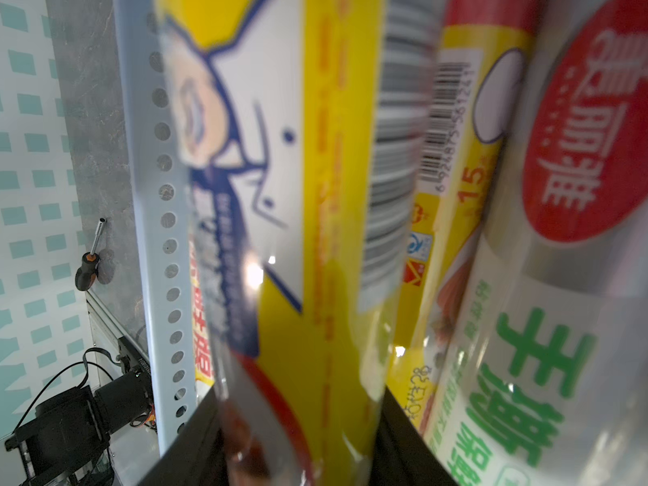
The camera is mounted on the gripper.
Between the spot at pixel 595,207 and the screwdriver at 88,269, the one more in the foreground is the spot at pixel 595,207.
Between the spot at pixel 15,325 and the spot at pixel 73,20, the one more in the foreground is the spot at pixel 73,20.
Between the spot at pixel 538,180 and the spot at pixel 15,362, the one more in the foreground is the spot at pixel 538,180.
The direct distance between the screwdriver at 88,269 and the spot at pixel 73,20 works out to 14 inches.
